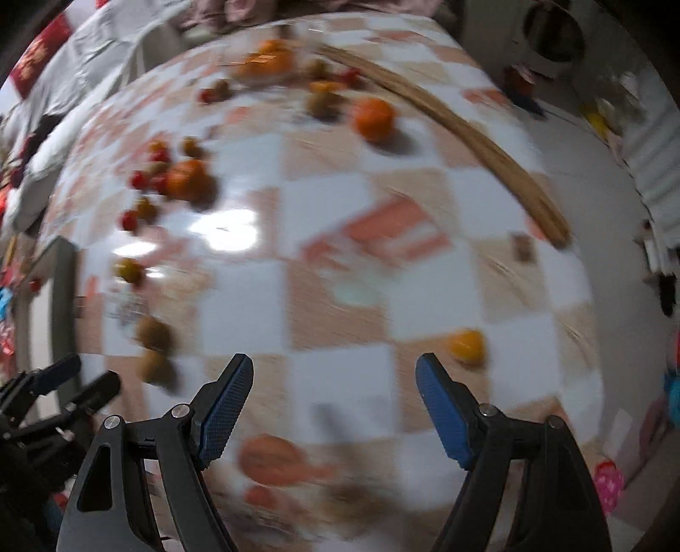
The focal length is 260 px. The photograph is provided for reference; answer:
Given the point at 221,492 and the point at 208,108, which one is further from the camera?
the point at 208,108

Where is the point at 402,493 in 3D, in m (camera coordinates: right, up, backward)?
(0.047, -0.137, -0.132)

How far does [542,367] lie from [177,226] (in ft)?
1.030

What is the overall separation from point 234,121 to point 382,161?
16.1cm

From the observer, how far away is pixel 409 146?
0.189 m

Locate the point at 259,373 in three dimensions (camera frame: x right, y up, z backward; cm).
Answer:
(-4.9, -5.5, -16.1)

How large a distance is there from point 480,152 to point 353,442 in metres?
0.241

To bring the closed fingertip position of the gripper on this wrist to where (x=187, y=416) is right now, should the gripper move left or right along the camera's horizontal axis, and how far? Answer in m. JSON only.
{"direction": "left", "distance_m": 0.048}

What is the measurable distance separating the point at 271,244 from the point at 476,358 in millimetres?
156

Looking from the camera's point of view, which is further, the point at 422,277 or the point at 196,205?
the point at 196,205

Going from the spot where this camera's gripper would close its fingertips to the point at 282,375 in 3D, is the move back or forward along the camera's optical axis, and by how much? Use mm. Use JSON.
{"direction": "forward", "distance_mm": 31}

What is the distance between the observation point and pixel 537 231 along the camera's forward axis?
6.36 inches

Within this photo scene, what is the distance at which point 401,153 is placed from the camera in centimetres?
18.8

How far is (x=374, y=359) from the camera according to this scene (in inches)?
6.19

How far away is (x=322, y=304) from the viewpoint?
6.59 inches

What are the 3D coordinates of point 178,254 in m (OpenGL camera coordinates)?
(-0.127, 0.029, -0.187)

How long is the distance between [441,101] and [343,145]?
0.125 meters

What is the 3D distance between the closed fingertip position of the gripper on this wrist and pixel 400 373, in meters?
0.050

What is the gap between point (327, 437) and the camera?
0.148 metres

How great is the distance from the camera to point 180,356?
6.64 inches

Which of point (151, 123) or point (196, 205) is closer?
point (196, 205)

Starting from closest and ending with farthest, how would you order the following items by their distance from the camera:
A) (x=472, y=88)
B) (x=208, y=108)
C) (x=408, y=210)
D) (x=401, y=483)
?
(x=401, y=483) < (x=408, y=210) < (x=472, y=88) < (x=208, y=108)

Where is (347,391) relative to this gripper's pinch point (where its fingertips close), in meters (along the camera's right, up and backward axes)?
(0.007, -0.027, -0.025)

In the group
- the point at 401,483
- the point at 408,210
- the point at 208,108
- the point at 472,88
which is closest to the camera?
the point at 401,483

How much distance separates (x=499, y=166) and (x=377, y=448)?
9.07 inches

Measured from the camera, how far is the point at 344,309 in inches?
6.52

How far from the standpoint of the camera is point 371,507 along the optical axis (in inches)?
5.18
